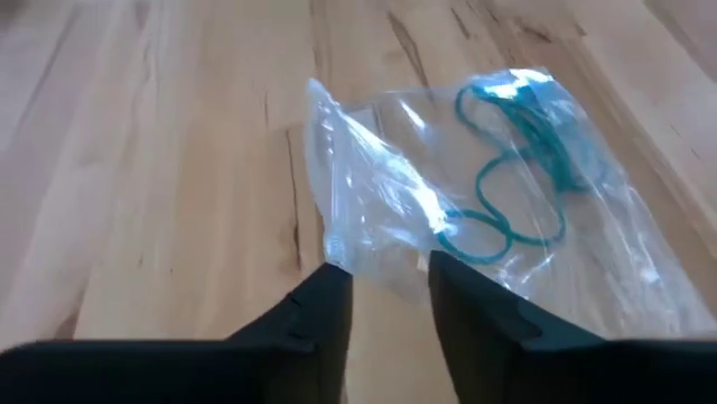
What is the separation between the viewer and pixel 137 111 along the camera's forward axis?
0.822 ft

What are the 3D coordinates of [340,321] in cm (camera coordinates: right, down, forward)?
(-0.5, 2.4, 7.7)

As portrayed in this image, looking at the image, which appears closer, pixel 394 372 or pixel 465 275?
pixel 465 275

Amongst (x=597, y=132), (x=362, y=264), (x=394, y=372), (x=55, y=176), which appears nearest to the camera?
(x=394, y=372)

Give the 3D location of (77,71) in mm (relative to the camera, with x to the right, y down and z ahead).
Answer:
(-224, -106, 284)

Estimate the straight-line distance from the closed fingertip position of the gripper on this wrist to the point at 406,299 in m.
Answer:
0.060

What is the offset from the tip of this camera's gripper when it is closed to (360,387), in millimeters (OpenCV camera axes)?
(-11, 56, 39)

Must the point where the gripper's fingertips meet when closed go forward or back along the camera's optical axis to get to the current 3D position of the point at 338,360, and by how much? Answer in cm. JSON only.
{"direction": "back", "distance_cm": 3.1}

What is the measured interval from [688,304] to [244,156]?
227 millimetres

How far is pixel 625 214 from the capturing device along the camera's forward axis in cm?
17.0

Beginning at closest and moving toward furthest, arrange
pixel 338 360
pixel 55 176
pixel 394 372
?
pixel 338 360 < pixel 394 372 < pixel 55 176

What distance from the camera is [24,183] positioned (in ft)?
0.758

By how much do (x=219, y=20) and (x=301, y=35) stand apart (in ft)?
0.257

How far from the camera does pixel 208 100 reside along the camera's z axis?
0.247m

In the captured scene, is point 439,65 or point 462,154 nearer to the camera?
point 462,154

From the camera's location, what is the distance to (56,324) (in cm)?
18.0

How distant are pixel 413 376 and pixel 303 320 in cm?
10.3

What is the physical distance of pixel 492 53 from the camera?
0.234 metres

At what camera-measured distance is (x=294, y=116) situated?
22.9 centimetres

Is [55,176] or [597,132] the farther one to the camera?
[55,176]

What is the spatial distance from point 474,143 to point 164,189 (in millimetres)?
181

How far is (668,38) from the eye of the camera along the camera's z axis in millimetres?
221

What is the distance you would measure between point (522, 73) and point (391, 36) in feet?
0.304

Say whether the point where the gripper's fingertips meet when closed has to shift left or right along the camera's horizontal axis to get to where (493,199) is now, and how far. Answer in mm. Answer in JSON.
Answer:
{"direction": "right", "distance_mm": 56}

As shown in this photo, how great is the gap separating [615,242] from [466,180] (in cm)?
7.3

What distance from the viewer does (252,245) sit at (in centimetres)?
18.8

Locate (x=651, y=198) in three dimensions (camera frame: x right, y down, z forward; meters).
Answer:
(0.139, -0.004, 0.173)
